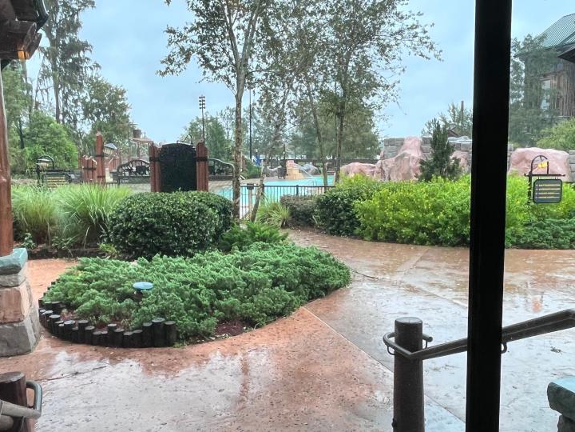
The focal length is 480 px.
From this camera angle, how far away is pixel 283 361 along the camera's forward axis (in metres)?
3.10

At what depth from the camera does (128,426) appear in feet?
7.56

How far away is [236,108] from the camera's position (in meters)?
8.42

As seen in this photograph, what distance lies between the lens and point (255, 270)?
465cm

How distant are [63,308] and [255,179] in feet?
43.5

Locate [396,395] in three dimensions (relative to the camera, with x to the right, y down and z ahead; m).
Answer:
(0.44, 0.72, 1.92)

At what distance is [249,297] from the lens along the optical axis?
411 centimetres

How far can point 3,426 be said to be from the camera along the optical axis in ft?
3.20

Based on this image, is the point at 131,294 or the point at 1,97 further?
the point at 131,294

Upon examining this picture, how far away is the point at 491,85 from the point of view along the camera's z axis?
0.55m

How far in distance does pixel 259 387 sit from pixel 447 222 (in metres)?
5.37

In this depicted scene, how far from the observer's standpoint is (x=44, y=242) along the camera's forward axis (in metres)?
6.84

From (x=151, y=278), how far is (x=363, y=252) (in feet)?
12.2

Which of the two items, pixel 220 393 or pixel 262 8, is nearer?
pixel 220 393

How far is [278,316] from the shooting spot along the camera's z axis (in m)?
4.04

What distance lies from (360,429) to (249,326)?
1.71m

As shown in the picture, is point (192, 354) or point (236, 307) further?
point (236, 307)

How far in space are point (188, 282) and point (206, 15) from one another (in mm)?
5504

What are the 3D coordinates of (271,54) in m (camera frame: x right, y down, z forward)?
(-0.28, -2.93, 8.80)

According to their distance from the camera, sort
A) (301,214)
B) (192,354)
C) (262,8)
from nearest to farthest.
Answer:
(192,354) → (262,8) → (301,214)

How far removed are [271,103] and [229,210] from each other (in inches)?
138

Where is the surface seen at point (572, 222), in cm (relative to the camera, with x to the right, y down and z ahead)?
(408, 9, 679)

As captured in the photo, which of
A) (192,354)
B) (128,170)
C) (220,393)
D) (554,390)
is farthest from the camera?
(128,170)
